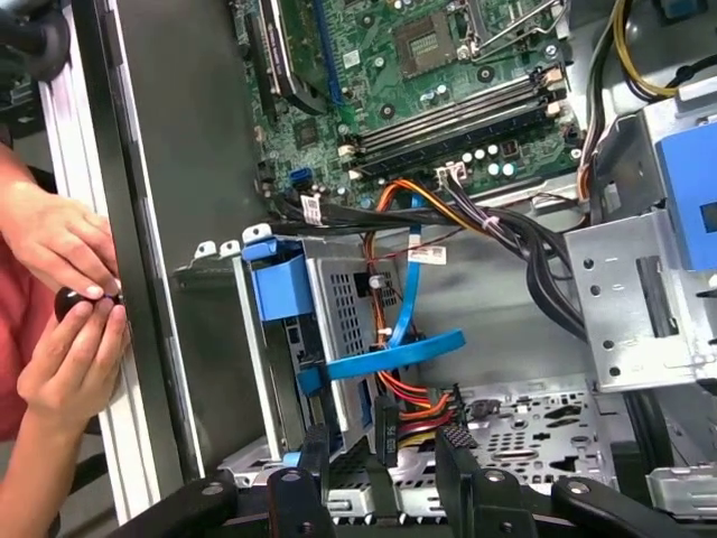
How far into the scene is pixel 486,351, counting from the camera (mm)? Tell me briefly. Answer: The z-distance from the camera to pixel 486,351 is 336 mm.
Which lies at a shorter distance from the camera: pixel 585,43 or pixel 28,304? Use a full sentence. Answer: In this photo, of pixel 585,43 and pixel 28,304, the one closer to the camera is pixel 585,43.
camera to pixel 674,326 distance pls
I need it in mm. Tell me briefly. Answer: Pixel 674,326 is at a depth of 153 mm.
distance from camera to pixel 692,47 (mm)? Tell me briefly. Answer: From the lens, pixel 692,47 is about 275 mm away.
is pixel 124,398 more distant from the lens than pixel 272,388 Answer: Yes
